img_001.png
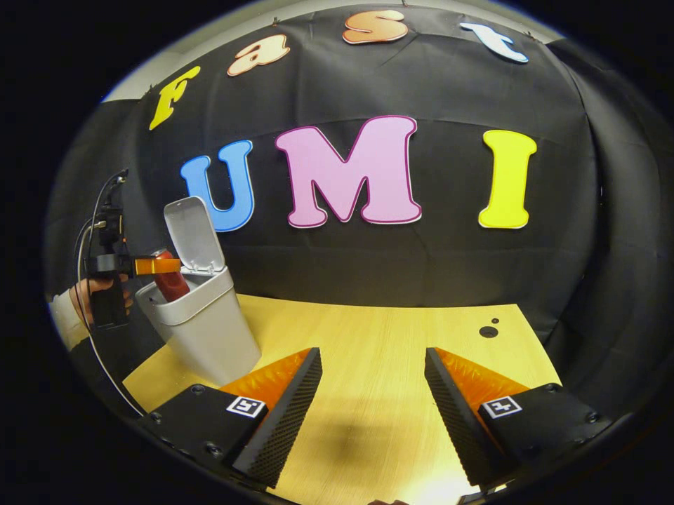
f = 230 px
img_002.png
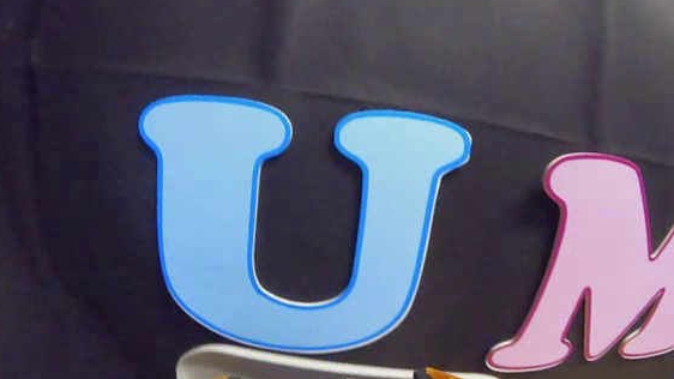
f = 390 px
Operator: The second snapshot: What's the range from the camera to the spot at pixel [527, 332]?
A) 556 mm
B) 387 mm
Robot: B
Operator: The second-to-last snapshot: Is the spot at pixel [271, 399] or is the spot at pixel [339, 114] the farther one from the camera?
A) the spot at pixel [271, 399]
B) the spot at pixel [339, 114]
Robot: B
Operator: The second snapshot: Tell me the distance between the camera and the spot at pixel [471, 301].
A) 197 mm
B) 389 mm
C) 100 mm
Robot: B
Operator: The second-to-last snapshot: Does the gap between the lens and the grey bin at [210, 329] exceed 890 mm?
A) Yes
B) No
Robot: B
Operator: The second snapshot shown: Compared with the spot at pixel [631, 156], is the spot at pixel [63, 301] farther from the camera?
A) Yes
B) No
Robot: A
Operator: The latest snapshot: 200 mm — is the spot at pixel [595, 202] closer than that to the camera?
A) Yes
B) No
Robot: B
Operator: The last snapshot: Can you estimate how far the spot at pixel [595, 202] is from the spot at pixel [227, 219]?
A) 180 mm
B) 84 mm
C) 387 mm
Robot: C
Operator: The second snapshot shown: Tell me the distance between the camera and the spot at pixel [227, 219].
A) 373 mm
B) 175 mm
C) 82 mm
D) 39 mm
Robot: A
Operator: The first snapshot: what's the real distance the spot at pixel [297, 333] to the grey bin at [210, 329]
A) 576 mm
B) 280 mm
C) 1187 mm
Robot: B
